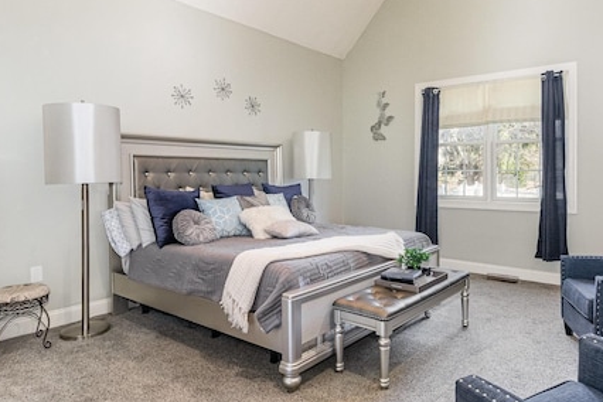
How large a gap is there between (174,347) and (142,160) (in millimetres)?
1740

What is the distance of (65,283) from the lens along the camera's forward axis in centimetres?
367

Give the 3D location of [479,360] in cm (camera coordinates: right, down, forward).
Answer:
(113, 101, 265)

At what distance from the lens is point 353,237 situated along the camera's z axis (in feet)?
11.2

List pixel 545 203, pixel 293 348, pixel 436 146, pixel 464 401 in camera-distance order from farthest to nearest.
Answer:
pixel 436 146 → pixel 545 203 → pixel 293 348 → pixel 464 401

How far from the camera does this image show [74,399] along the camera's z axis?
2451 mm

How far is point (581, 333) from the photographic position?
2593 mm

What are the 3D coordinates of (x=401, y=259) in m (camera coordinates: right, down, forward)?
(0.70, 0.41, 2.94)

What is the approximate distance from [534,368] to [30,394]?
287 cm

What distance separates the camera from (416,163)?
5.30 meters

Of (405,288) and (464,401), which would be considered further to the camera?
(405,288)

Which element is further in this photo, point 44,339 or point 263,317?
point 44,339

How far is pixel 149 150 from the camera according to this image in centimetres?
404

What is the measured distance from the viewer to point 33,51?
3388 mm

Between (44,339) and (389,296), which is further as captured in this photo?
(44,339)

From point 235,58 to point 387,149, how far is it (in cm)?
224

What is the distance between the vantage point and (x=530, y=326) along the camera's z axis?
10.4ft

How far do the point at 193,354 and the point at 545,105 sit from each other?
3.97 metres

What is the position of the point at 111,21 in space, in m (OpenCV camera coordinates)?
(-1.61, -1.54, 3.77)

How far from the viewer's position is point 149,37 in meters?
4.02

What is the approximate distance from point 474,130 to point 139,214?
370cm

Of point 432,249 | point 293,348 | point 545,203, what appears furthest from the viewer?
point 545,203

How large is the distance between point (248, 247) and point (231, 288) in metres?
0.52
